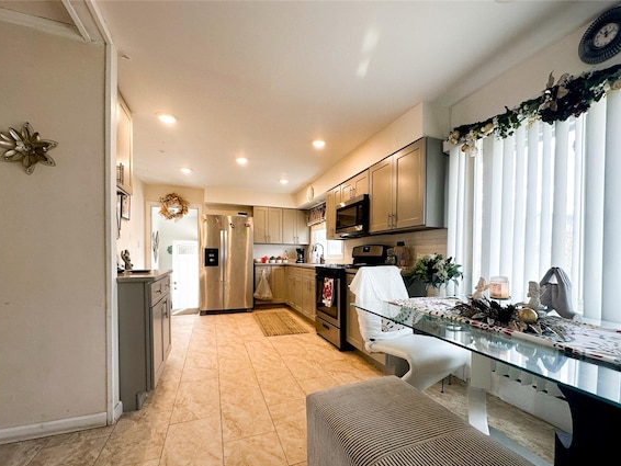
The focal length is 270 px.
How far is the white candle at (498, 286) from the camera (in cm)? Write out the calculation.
Opposite edges: (498, 276), (498, 299)
True size: about 12.8 cm
Size in the image = 299 - 276 = 23 px
Distance from the camera = focal length * true size / size in the image = 270 * 12.8 / 23 = 150.3 cm
